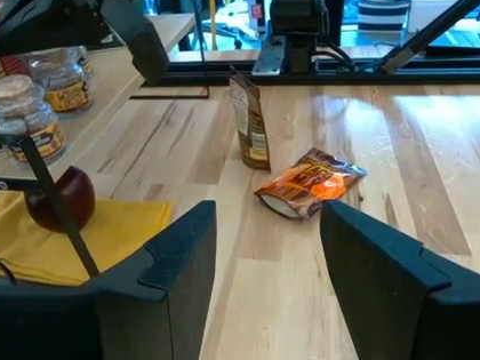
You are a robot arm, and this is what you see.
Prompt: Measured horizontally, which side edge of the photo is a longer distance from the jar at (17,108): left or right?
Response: right

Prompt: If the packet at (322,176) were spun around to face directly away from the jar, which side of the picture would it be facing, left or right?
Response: right

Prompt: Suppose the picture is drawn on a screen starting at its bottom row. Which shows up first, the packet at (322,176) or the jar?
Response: the packet

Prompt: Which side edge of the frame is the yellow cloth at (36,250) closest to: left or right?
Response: left

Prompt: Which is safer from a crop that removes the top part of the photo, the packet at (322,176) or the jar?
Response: the packet

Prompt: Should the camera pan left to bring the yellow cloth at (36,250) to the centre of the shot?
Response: yes

